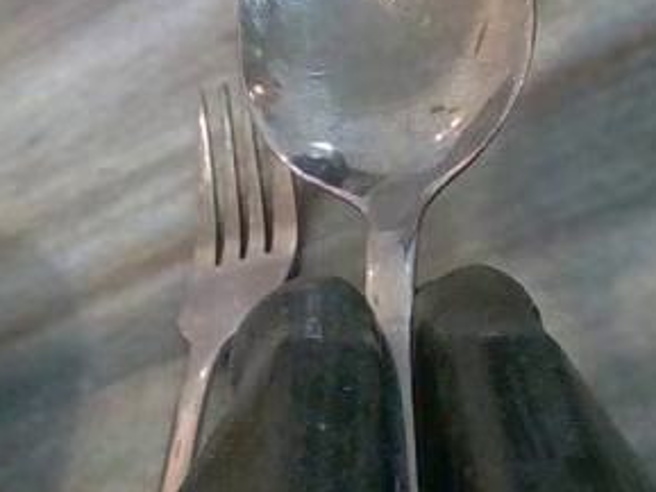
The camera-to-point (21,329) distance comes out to 7.3 inches.
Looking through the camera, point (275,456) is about 2.5 inches away.
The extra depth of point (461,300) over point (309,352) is 0.8 inches.
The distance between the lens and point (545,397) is 2.8 inches.
